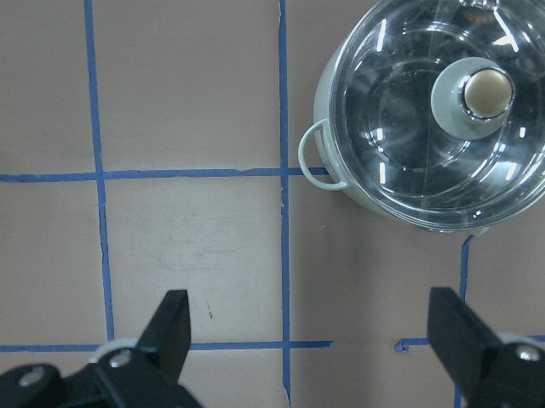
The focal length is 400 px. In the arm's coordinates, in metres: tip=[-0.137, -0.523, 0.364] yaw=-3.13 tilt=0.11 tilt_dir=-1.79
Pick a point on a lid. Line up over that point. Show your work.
Lid: at (438, 91)
Spot straight below the gripper: (287, 205)
Gap right in the image ≈ 0.126 m
Gap up in the image ≈ 0.114 m
Image right, in the arm's axes = (cos(yaw), sin(yaw)) = (cos(-3.13), sin(-3.13)) = (-1.000, -0.012)
Image up, in the arm's axes = (-sin(yaw), cos(yaw)) = (0.012, -1.000)
Move = gap right × image right + gap up × image up = 0.126 × (-1.000, -0.012) + 0.114 × (0.012, -1.000) = (-0.125, -0.116) m
New position = tip + move = (-0.137, -0.523) + (-0.125, -0.116) = (-0.262, -0.639) m
Distance to move = √((-0.125)² + (-0.116)²) = 0.171 m
Lined up to begin with (within 0.02 m)? 0.171 ≥ 0.02, so no
